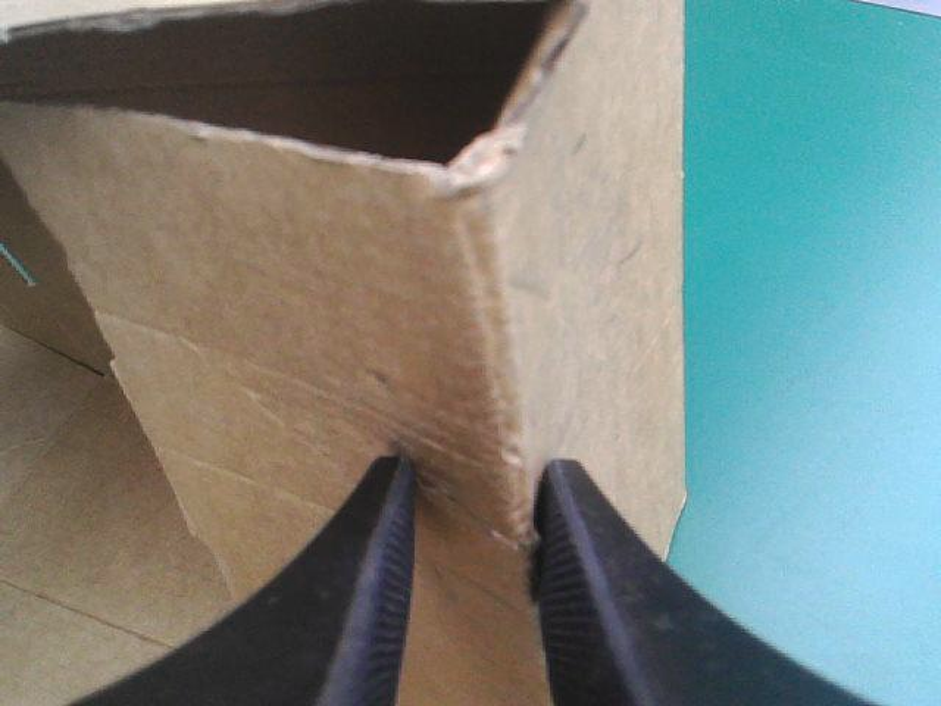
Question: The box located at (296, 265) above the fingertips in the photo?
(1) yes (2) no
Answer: 1

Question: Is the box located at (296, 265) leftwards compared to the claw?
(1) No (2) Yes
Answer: 2

